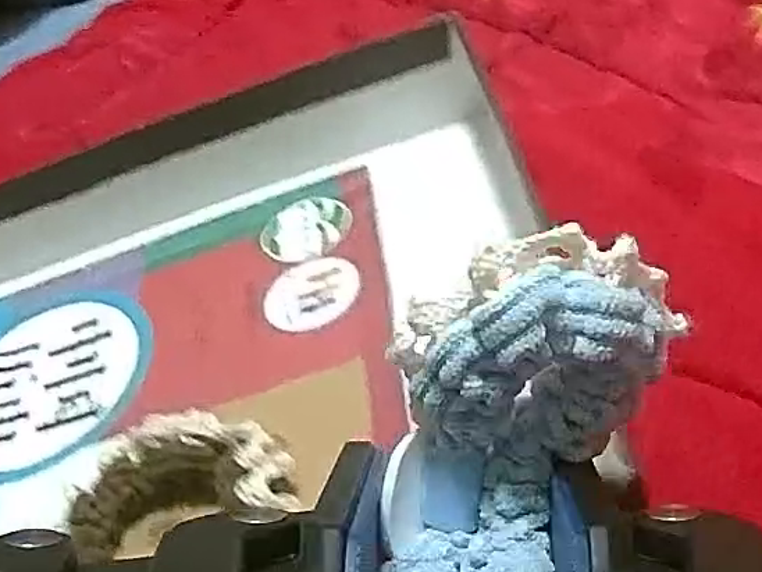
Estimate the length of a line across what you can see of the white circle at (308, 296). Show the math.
Real span ≈ 3.1 cm
Endpoints: (262, 309), (359, 282)
Span in pixels = √((359 − 262)² + (309 − 282)²) = 101 px
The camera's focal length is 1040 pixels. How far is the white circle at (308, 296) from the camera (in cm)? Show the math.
Depth = focal length × real span / span in pixels = 1040 × 3.1 / 101 = 31.9 cm
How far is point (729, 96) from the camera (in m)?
0.336
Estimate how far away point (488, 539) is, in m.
0.121
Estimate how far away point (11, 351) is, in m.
0.334
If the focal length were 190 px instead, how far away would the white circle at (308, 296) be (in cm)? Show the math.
Depth = focal length × real span / span in pixels = 190 × 3.1 / 101 = 5.8 cm
